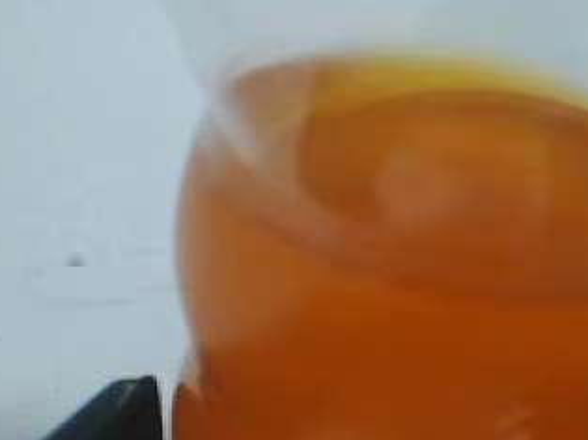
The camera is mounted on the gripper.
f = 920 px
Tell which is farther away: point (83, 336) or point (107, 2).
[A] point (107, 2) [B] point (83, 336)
A
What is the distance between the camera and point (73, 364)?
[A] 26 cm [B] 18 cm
B
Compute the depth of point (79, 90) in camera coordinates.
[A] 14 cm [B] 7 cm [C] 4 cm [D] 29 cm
D
